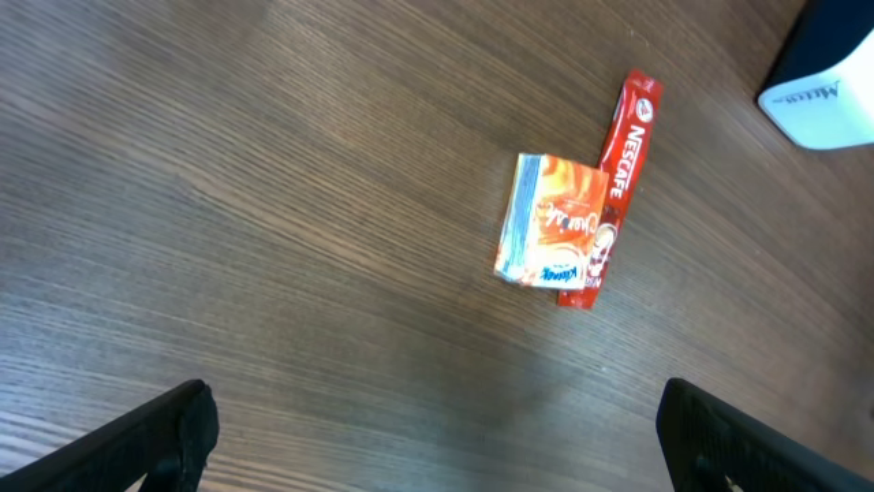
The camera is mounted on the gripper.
1. Give the distance from the end effector fingertips to the carton at (549, 217).
1. 17.2 cm
2. 24.7 cm
3. 35.4 cm
4. 12.0 cm
1.
2. Where does the stick sachet at (617, 163) sit laterally compared with the fingertips?
1. 11.6 cm to the left
2. 11.6 cm to the right
2.
3. Would the hand remain short of the scanner at (826, 101) following a 38 cm forward move along its axis?
1. No
2. Yes
1.
4. Should you shift left or right to be lined up with the scanner at (826, 101)?
1. right
2. left
1.
